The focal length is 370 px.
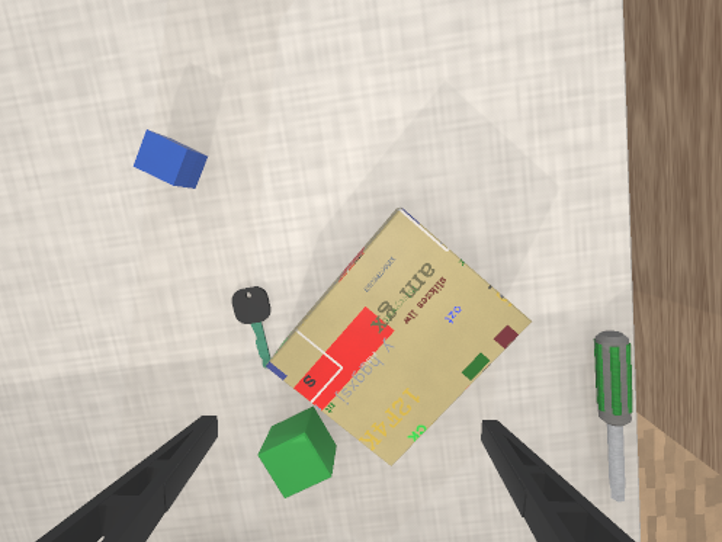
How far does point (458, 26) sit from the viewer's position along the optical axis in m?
0.22

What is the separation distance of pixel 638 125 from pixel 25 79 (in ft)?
2.87

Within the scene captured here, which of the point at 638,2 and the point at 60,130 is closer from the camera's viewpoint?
the point at 60,130

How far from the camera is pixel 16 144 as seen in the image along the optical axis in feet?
0.80

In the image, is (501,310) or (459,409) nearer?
(501,310)

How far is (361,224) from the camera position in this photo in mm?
243

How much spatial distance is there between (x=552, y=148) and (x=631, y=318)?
12.4 centimetres

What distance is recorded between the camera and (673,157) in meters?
0.63

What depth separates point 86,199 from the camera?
24.7 cm

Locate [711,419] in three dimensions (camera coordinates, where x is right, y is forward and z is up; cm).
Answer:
(58.8, 61.9, -24.9)

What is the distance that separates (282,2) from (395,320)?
0.20m

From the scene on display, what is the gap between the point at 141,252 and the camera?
0.25m

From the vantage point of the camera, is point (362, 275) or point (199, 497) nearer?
point (362, 275)

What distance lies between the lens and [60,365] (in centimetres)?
26.6

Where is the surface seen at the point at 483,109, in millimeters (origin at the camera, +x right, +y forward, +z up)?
(75, 230, 99)

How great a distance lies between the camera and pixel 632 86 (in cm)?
69.8

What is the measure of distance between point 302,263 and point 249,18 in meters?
0.15
